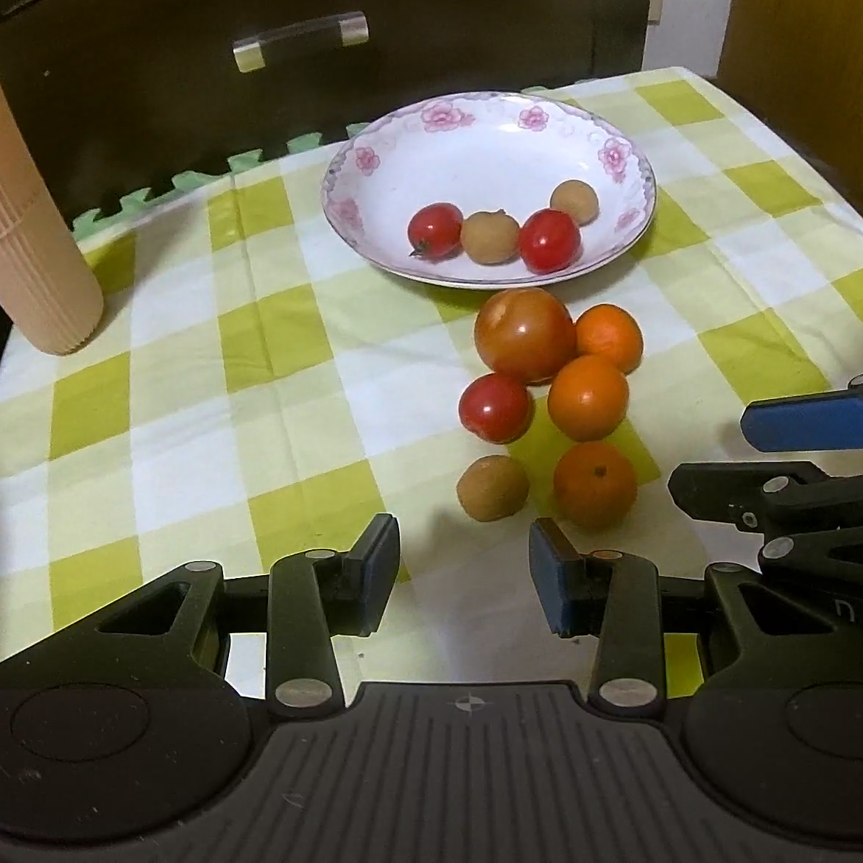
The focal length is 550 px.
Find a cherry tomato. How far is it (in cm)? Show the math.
Position in the image: (496, 406)
Opposite edges: (463, 393), (530, 423)
Size in the image = √((530 - 463)² + (423 - 393)²) = 73 px
Actual size ≈ 3.1 cm
Distance from the camera = focal length · actual size / size in the image = 550 · 3.1 / 73 = 23.4 cm
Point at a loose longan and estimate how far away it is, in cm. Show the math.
Position in the image: (493, 487)
Opposite edges: (458, 499), (528, 476)
Size in the image = √((528 - 458)² + (499 - 476)²) = 74 px
Actual size ≈ 2.8 cm
Distance from the camera = focal length · actual size / size in the image = 550 · 2.8 / 74 = 20.8 cm
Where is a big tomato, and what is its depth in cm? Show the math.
Position in the image: (525, 334)
Opposite edges: (474, 339), (576, 333)
Size in the image = √((576 - 474)² + (339 - 333)²) = 102 px
Actual size ≈ 4.4 cm
Distance from the camera = focal length · actual size / size in the image = 550 · 4.4 / 102 = 23.7 cm
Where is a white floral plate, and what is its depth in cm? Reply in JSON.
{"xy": [493, 127], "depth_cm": 33.7}
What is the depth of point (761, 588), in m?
0.087
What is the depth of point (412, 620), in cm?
19.5
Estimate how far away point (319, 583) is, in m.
0.103
